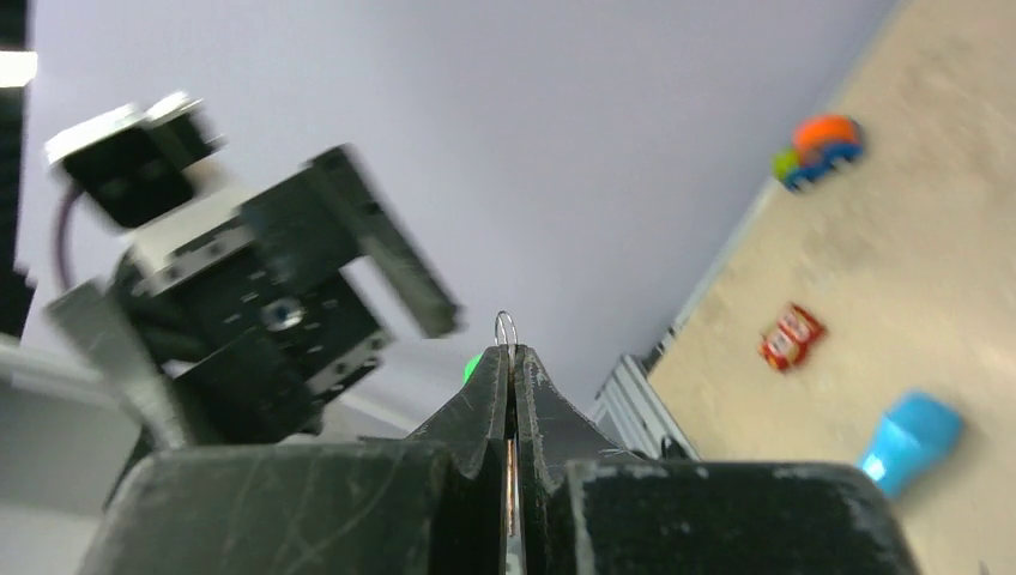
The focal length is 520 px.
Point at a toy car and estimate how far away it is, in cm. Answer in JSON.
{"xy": [827, 144], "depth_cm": 59.5}
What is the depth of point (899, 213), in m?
0.532
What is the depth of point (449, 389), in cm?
85.7
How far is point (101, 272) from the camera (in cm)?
73.1
